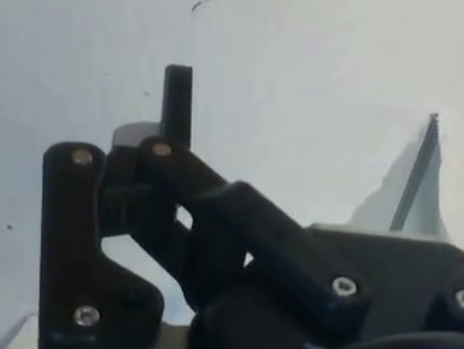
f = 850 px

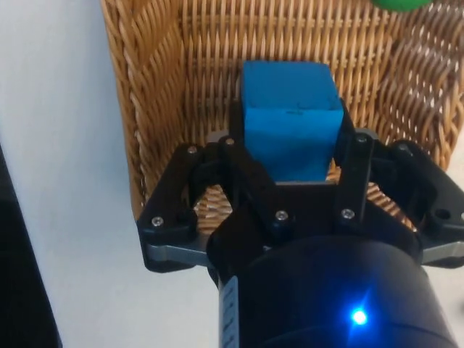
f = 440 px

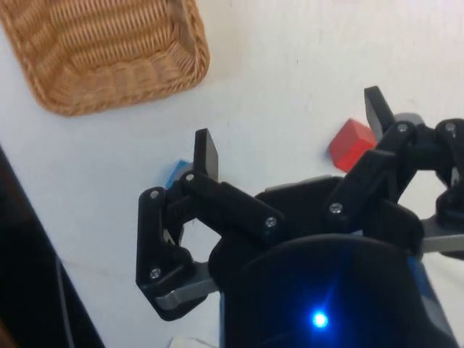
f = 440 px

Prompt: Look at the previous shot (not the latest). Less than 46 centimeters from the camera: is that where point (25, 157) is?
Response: yep

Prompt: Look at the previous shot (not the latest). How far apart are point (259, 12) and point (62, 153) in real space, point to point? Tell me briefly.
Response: Just about 18.4 centimeters.

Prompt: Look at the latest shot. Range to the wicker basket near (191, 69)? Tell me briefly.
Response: 46.8 centimeters from the camera.

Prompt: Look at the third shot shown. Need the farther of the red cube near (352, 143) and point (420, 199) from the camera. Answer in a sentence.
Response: Point (420, 199), it's more distant.

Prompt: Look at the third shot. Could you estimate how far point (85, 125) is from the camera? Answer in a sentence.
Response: It's 57.1 centimeters away.

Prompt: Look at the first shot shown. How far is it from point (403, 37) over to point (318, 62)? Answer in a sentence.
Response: I get 4.9 centimeters.

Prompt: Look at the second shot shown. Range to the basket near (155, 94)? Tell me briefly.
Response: Roughly 24.6 centimeters.

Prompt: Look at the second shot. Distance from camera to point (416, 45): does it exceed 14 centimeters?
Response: yep

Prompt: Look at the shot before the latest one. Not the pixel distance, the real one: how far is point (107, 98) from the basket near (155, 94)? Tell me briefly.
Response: 7.4 centimeters

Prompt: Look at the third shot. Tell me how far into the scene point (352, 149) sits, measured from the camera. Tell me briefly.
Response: 53.3 centimeters from the camera.

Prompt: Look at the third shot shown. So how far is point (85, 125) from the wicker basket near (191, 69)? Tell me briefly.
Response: About 18.5 centimeters.

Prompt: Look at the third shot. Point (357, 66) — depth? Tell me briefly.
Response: About 52.5 centimeters from the camera.

